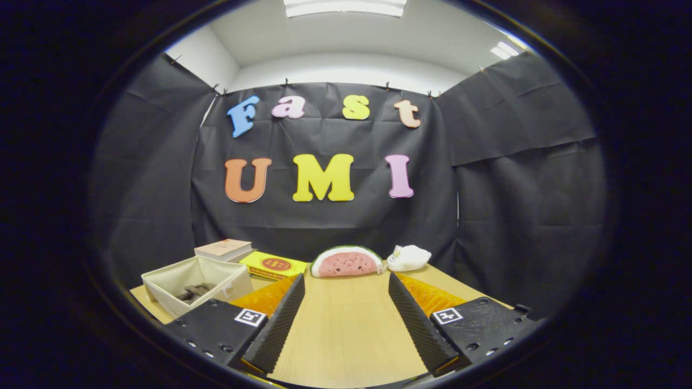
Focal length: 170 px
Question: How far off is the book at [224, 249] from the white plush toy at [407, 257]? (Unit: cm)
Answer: 82.3

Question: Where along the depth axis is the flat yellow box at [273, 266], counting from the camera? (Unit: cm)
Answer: 62.5

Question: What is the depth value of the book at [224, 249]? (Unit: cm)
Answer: 60.0

